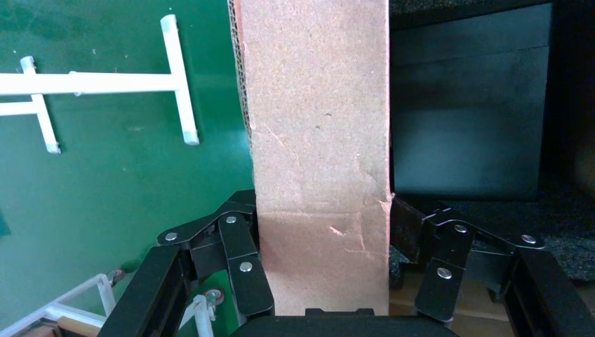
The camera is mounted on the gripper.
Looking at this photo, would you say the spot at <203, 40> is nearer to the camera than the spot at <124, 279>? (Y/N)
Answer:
Y
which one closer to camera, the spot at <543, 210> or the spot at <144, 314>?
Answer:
spot at <144, 314>
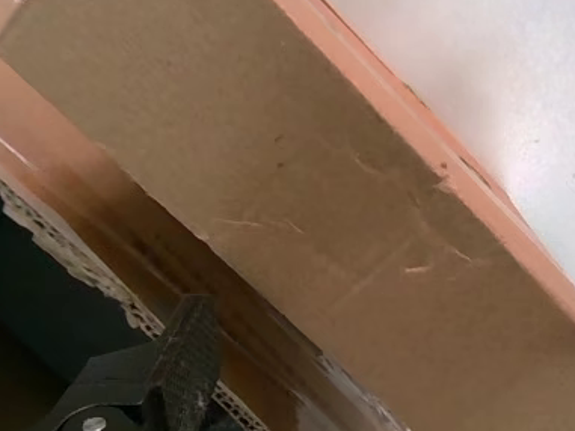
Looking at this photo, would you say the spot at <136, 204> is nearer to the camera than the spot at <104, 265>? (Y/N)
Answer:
N
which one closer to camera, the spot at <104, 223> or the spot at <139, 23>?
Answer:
spot at <139, 23>
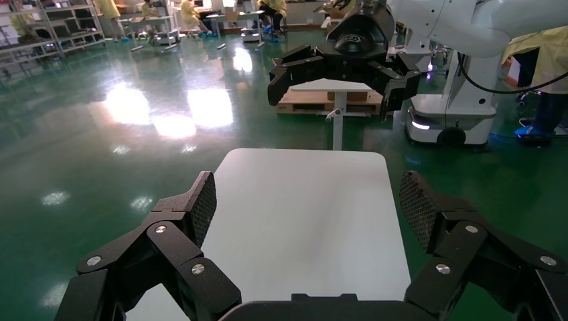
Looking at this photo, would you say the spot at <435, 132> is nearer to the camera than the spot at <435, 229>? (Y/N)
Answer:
N
